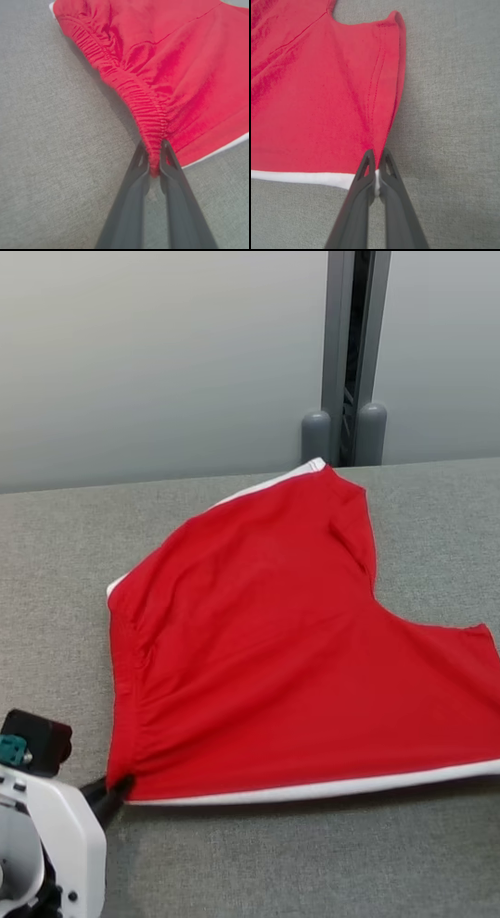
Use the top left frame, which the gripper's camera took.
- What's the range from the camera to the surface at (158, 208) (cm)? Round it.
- I'd estimate 12 cm.
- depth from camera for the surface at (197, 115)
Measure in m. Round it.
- Close to 0.13 m.
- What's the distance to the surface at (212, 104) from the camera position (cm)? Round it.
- Looks like 14 cm.
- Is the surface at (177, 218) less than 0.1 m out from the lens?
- Yes
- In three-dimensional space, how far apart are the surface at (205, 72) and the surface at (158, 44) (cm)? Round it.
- About 5 cm.
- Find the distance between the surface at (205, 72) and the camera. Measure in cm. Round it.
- The surface at (205, 72) sits about 14 cm away.
